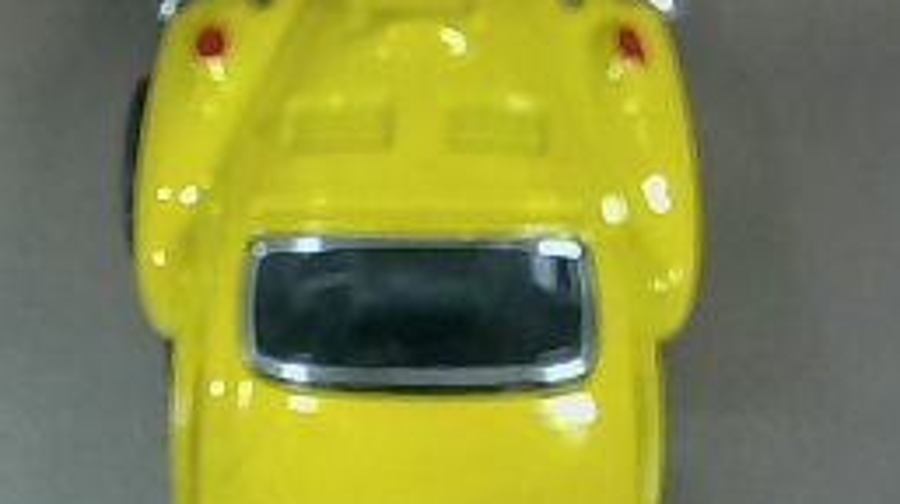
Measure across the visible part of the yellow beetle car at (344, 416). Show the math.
True size ~ 4.0 cm
Edge pixels: (173, 416), (660, 416)
Size in the image = 660 - 173 = 487 px
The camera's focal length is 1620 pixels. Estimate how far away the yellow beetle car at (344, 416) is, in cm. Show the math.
Depth = focal length * true size / size in the image = 1620 * 4.0 / 487 = 13.3 cm
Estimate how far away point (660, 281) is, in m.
0.132
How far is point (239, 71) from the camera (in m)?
0.132
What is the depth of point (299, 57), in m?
0.130
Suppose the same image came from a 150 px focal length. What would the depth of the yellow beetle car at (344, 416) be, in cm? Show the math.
Depth = focal length * true size / size in the image = 150 * 4.0 / 487 = 1.2 cm
